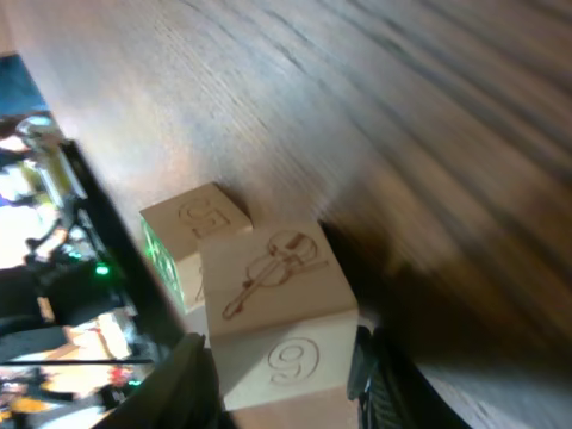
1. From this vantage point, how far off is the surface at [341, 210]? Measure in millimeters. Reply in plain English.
92 millimetres.
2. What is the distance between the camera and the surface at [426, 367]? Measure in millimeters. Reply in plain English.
It's 90 millimetres away.
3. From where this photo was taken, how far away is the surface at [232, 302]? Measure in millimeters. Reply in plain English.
The camera is 79 millimetres from the surface at [232, 302].
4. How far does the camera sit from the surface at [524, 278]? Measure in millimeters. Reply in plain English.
I'd estimate 62 millimetres.
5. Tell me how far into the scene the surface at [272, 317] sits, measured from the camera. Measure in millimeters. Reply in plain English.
The depth is 76 millimetres.
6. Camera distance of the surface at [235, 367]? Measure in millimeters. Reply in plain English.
That's 79 millimetres.
